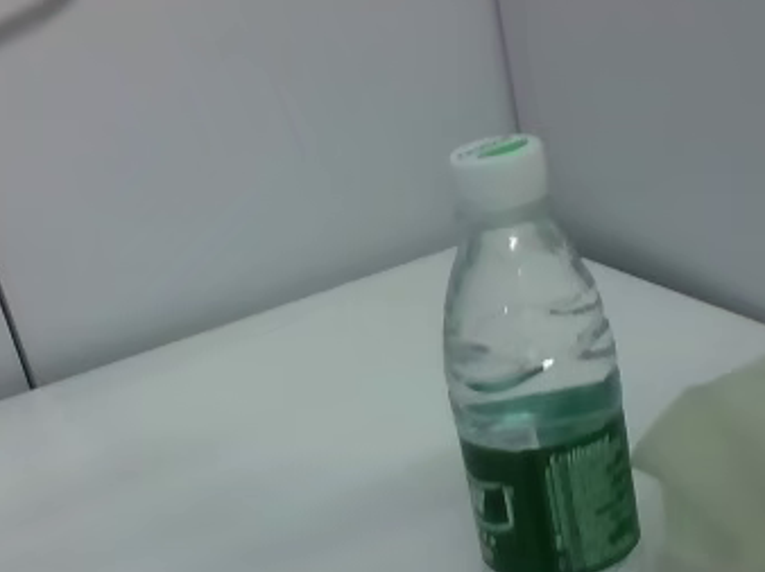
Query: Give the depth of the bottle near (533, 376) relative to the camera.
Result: Around 17.9 inches.
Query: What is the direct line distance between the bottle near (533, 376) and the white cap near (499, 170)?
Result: It's about 2.7 inches.
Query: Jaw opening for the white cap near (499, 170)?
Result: Probably around 1.1 inches.
